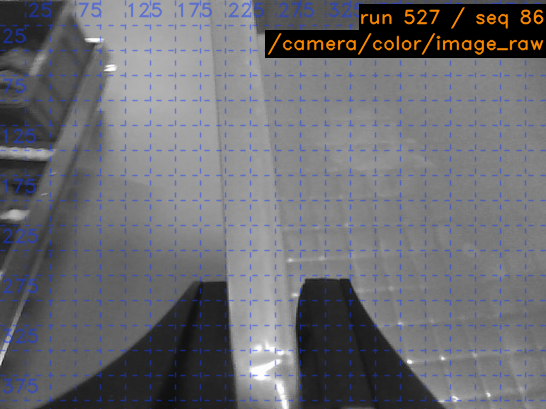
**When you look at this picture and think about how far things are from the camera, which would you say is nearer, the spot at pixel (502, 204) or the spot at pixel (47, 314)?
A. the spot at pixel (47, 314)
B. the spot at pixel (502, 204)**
B

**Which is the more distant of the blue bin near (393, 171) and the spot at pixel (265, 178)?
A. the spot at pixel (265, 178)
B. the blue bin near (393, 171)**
B

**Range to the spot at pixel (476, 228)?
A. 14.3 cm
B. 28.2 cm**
B

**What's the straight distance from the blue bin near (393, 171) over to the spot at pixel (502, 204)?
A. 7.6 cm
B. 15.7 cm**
A

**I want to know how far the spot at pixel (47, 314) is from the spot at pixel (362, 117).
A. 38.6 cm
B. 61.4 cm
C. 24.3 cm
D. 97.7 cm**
D

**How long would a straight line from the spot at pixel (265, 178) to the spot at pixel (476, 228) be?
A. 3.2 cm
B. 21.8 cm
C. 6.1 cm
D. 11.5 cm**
B

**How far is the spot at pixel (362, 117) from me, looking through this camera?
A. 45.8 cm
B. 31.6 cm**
B

